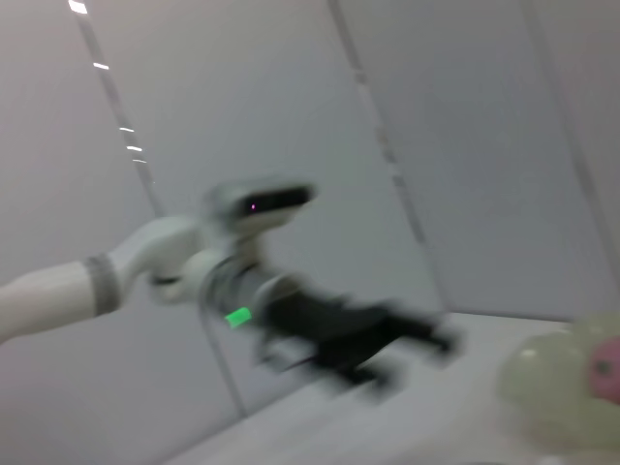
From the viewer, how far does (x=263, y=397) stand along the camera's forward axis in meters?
0.990

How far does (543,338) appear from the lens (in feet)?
2.084

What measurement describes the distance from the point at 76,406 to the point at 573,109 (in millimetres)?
812

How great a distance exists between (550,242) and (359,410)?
344 millimetres

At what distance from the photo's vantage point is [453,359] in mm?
853

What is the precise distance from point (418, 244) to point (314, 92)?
0.330 metres

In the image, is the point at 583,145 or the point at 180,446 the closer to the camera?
the point at 583,145

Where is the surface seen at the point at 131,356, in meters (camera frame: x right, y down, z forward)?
(-0.294, 0.195, 0.936)

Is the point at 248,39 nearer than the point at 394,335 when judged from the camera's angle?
No

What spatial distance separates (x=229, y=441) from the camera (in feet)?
2.965

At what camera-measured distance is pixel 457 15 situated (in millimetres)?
786

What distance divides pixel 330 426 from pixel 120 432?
1.160ft

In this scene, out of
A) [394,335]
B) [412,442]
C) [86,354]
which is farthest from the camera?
[86,354]

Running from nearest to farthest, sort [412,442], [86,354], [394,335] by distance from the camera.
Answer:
[394,335] < [412,442] < [86,354]

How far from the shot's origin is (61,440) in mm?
900

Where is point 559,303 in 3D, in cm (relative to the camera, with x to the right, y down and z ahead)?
(33.8, 9.7, 82.3)

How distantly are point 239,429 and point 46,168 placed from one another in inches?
19.90

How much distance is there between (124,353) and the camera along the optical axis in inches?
36.76

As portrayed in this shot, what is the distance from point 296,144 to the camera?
101.1 cm

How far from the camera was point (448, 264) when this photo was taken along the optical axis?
3.444 feet

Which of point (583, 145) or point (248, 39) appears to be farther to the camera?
point (248, 39)

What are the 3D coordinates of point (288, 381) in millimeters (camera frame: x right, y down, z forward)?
(-49, 252, 1004)

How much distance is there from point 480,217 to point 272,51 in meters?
0.445
